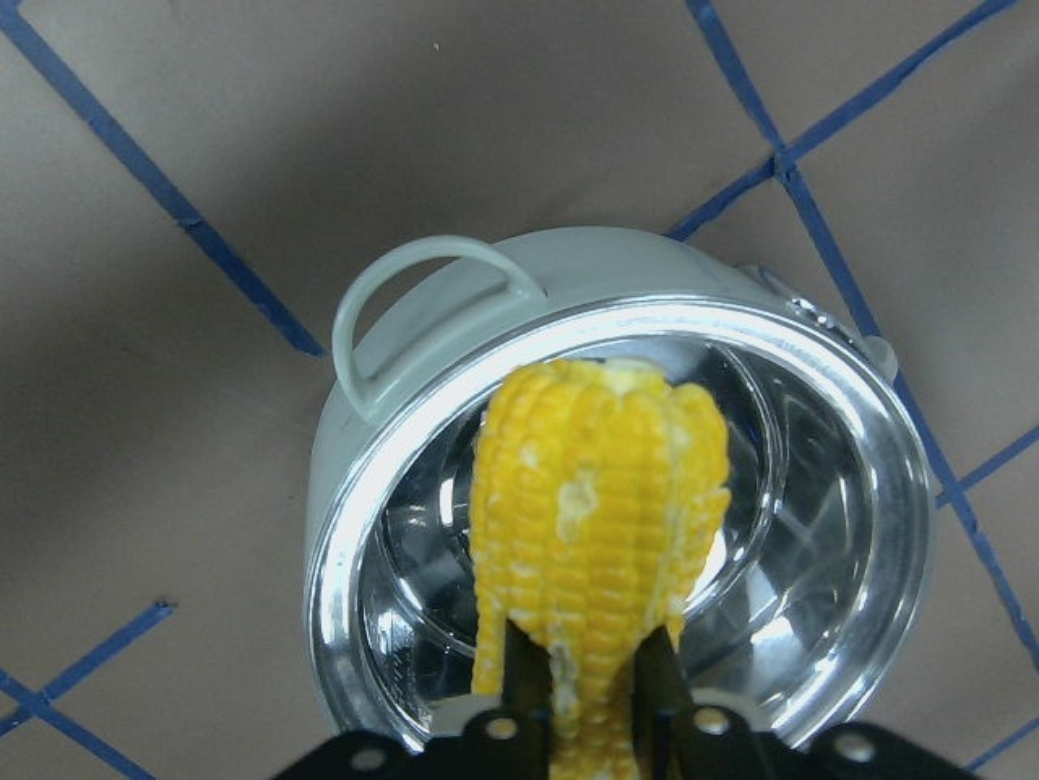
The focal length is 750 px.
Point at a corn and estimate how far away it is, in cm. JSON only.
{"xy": [601, 499], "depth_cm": 13.0}
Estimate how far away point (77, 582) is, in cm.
37.4
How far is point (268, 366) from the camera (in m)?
0.355
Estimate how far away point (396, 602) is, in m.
0.328
